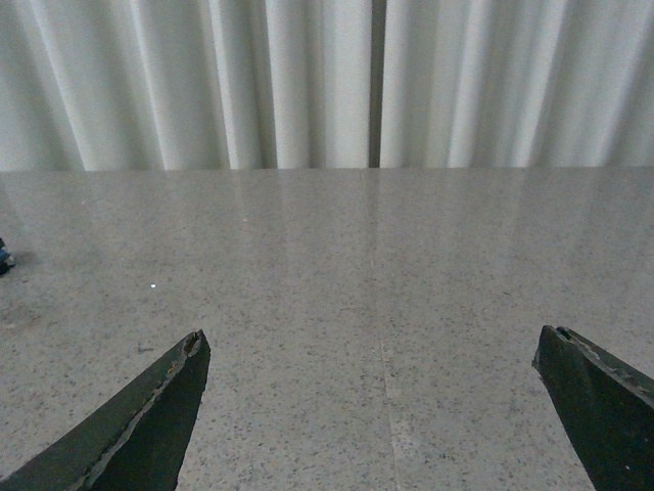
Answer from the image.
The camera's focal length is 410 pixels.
camera to the spot at pixel (315, 23) distance pls
(A) 62.0 cm (B) 243.6 cm (C) 31.3 cm (D) 122.9 cm
-> (A)
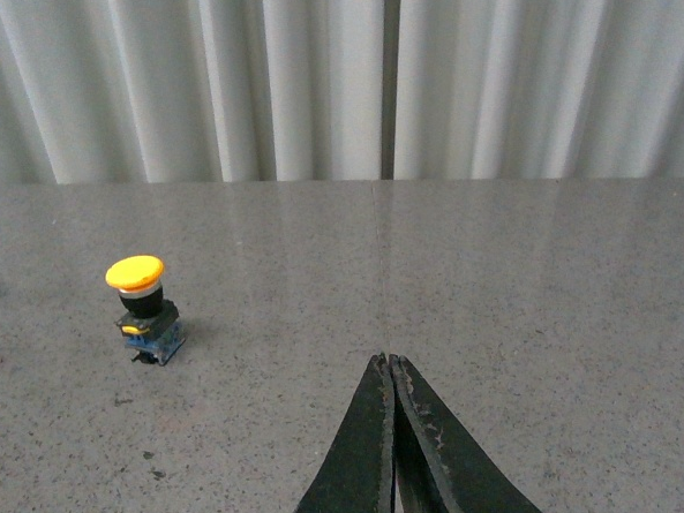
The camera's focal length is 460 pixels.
camera to the spot at pixel (399, 1) distance pls
(A) 218.6 cm (B) 114.2 cm (C) 418.4 cm (D) 59.7 cm
-> (D)
